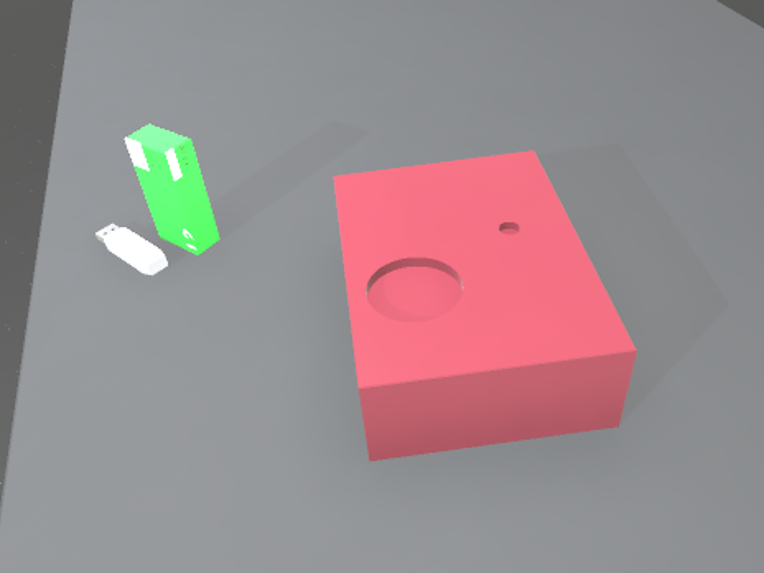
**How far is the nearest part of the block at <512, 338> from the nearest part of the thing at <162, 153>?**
7.3 centimetres.

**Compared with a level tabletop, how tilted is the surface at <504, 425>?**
90 deg.

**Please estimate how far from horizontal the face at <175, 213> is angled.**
89 deg.

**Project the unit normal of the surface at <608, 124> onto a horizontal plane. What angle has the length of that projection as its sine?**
0 deg.

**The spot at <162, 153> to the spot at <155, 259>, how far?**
6.0 centimetres.

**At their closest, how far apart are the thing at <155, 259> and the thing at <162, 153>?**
1.1 centimetres.

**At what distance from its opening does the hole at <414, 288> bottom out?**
0.5 centimetres.

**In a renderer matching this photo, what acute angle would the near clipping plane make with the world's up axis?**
41 deg.

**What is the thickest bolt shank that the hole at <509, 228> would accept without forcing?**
1.0 centimetres.

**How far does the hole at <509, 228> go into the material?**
0.4 centimetres.

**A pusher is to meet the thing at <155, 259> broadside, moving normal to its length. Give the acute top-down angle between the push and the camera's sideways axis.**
45 deg.

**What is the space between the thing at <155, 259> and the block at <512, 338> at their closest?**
9.7 centimetres.

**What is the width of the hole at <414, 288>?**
4.1 centimetres.

